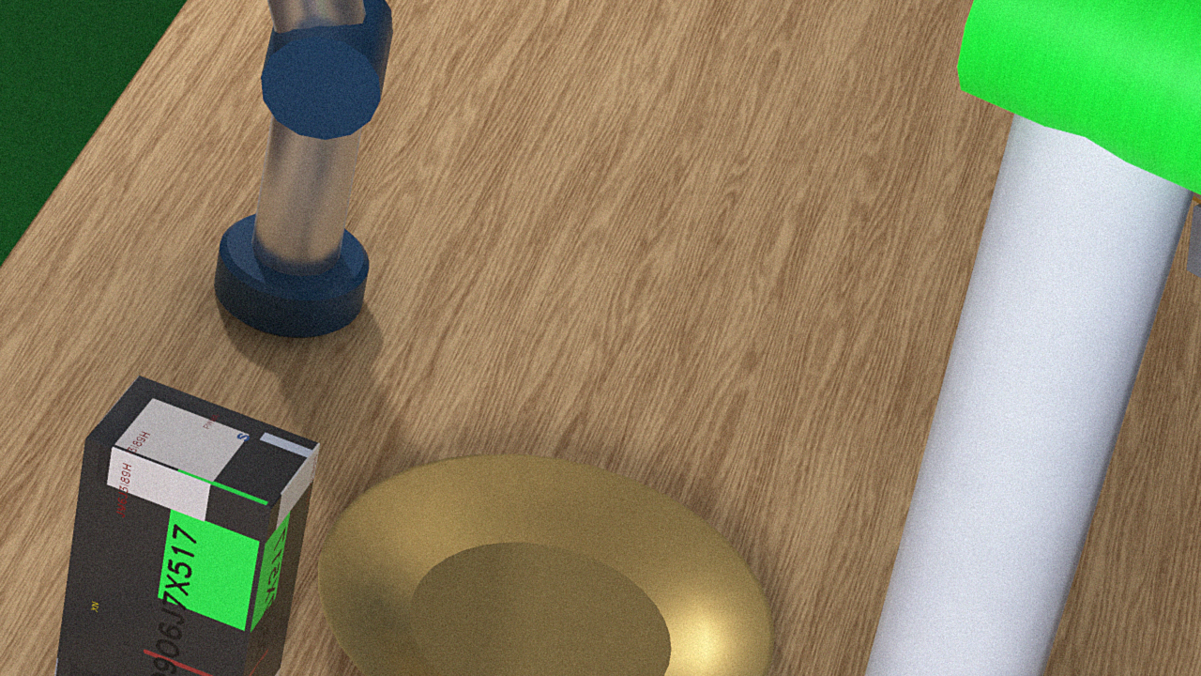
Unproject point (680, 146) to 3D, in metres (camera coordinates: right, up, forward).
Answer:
(0.053, 0.127, 2.446)

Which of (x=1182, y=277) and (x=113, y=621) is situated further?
(x=1182, y=277)

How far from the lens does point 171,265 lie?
223.5 cm

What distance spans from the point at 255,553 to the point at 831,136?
0.785 metres

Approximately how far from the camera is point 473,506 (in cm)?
208.2

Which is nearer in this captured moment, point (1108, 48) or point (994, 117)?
point (1108, 48)

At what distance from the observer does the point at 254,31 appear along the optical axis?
2.464m

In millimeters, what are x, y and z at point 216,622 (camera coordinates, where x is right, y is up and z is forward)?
(-193, -143, 1853)

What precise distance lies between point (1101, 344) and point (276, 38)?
2.442 feet

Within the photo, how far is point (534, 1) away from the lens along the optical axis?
256.1cm

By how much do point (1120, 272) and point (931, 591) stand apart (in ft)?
0.656

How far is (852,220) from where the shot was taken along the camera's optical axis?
241.3 centimetres

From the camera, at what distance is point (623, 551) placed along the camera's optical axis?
2.082 meters

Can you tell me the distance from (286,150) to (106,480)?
368mm

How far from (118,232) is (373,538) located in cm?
32.5

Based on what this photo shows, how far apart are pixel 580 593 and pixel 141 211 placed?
0.415m

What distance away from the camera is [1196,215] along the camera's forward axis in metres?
1.995

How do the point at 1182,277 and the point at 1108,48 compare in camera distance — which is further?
the point at 1182,277

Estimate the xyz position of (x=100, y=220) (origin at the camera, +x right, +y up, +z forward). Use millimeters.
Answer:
(-307, 72, 2259)

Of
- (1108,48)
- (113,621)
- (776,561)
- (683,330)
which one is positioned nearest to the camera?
(1108,48)

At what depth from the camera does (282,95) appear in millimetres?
2103

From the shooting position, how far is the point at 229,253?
2196 millimetres

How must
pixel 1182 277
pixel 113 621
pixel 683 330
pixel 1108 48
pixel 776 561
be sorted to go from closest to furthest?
pixel 1108 48, pixel 113 621, pixel 776 561, pixel 683 330, pixel 1182 277
